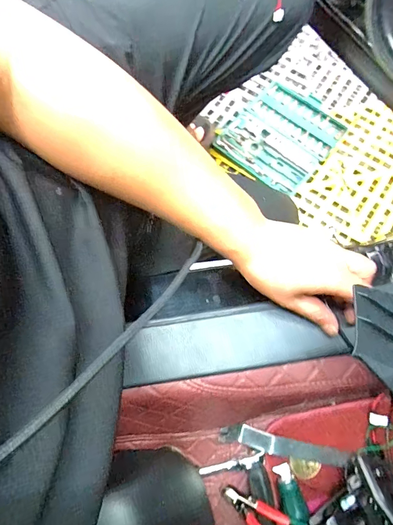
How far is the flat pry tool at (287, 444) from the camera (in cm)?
41.7
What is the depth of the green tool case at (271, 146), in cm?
84.1
